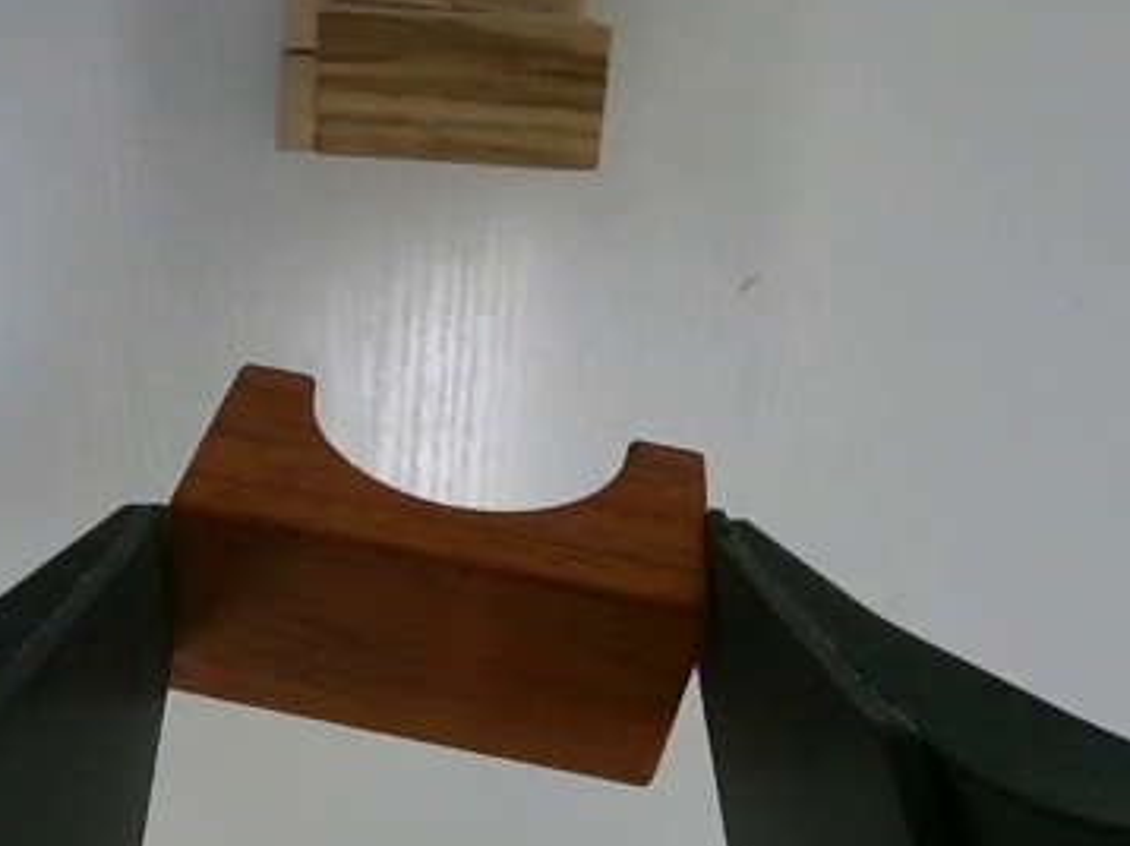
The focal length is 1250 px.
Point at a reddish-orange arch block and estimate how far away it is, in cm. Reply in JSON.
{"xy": [443, 613], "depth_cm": 14.2}
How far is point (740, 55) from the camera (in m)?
0.325
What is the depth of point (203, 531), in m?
0.141
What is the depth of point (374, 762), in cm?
38.6
